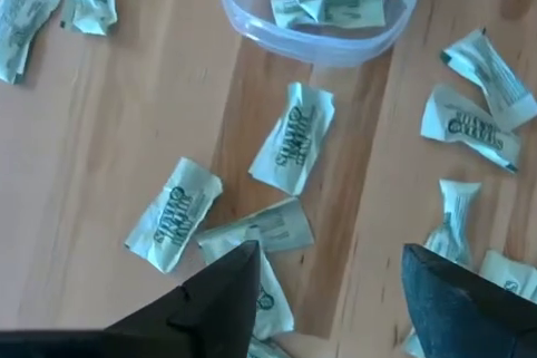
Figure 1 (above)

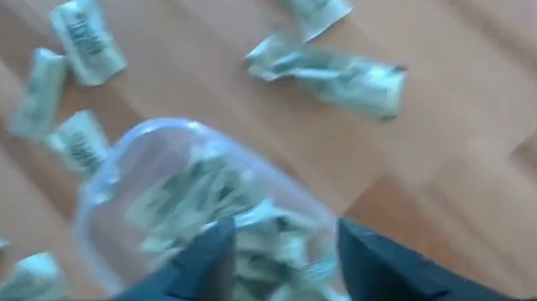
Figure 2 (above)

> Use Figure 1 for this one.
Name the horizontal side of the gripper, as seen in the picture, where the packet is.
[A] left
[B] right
A
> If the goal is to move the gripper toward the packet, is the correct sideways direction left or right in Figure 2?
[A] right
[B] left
B
